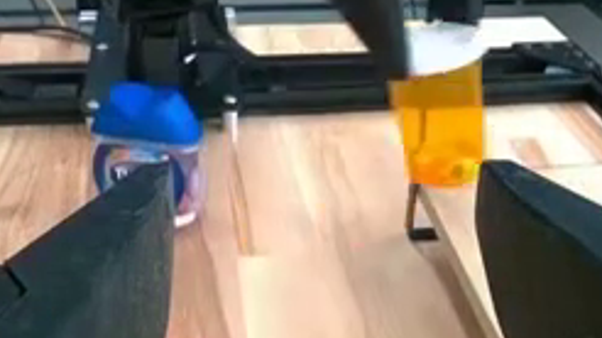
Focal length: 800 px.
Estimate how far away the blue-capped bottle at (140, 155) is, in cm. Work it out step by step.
Real size ≈ 6.6 cm
Edge pixels: (94, 155), (199, 155)
Size in the image = 199 − 94 = 105 px
Distance = focal length × real size ÷ size in the image = 800 × 6.6 ÷ 105 = 50.3 cm
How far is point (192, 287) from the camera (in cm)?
46.6
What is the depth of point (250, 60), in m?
0.700
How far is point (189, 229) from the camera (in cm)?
51.6
